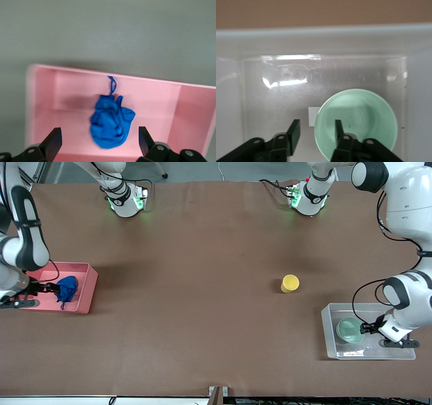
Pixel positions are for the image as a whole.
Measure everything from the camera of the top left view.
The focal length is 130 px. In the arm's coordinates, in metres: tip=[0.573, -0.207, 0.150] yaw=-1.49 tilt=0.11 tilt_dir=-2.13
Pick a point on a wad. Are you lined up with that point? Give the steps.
Wad: at (111, 122)
Spot straight below the gripper: (98, 100)
Gap right in the picture ≈ 0.026 m
Gap up in the picture ≈ -0.040 m
Picture right, in the arm's axes = (cos(yaw), sin(yaw)) = (cos(-1.49), sin(-1.49)) = (0.081, -0.997)
Picture up, in the arm's axes = (-sin(yaw), cos(yaw)) = (0.997, 0.081)
Move = gap right * picture right + gap up * picture up = 0.026 * (0.081, -0.997) + (-0.040) * (0.997, 0.081) = (-0.038, -0.029) m
New position = tip + move = (0.573, -0.207) + (-0.038, -0.029) = (0.535, -0.236) m
Distance to move = sqrt((-0.038)^2 + (-0.029)^2) = 0.048 m
Lined up (within 0.02 m)? 0.048 >= 0.02, so no
